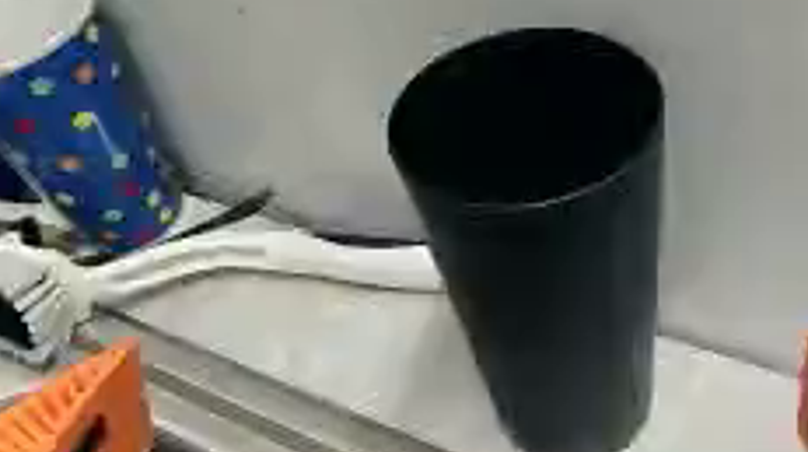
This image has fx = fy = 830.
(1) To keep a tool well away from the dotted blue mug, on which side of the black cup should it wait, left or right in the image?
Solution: right
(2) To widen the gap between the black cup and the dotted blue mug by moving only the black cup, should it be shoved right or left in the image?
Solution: right
